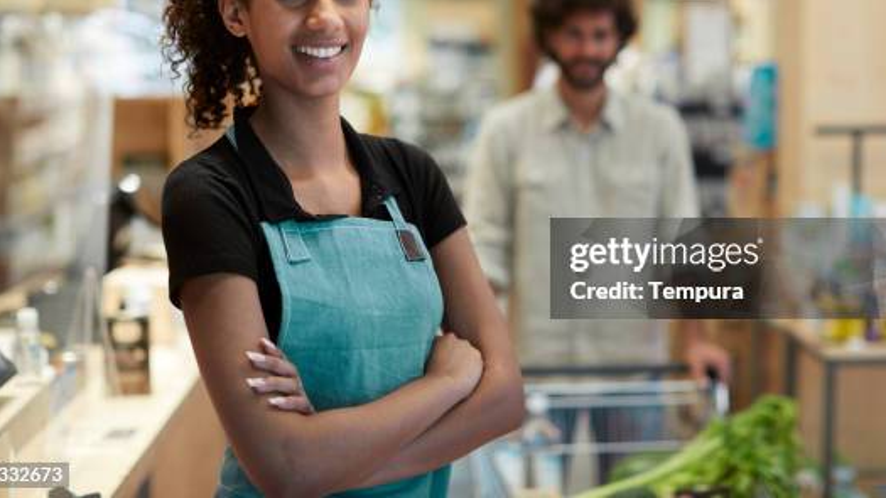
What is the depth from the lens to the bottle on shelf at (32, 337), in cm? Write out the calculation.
Edges: (28, 306), (33, 376)
Physical size across the line of sight ~ 12.4 cm
Size in pixels = sqrt((33 - 28)**2 + (376 - 306)**2) = 70 px
Focal length ~ 1110 px
Distance from the camera = focal length * physical size / size in pixels = 1110 * 12.4 / 70 = 196.6 cm
